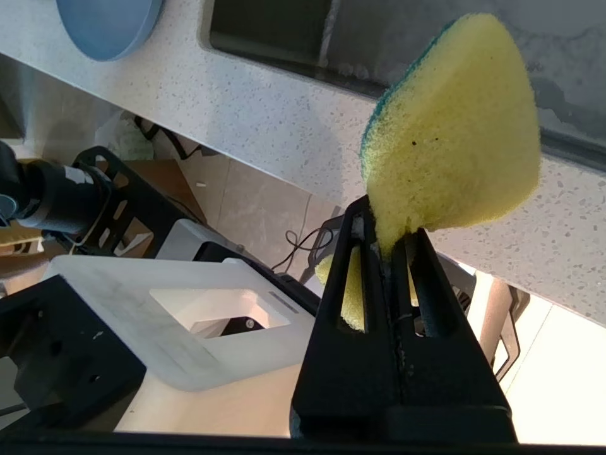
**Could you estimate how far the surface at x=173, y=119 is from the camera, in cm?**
The surface at x=173, y=119 sits about 49 cm away.

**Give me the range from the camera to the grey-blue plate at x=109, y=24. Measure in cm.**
It's about 52 cm away.

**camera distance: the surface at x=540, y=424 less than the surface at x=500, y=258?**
No.

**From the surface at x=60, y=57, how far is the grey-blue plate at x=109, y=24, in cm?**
I get 14 cm.

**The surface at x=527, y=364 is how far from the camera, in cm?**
Around 110 cm.

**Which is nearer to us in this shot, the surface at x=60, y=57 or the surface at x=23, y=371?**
The closer one is the surface at x=23, y=371.

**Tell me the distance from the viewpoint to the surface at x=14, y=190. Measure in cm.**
That's 48 cm.

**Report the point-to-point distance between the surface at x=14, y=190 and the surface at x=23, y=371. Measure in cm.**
Somewhere around 31 cm.

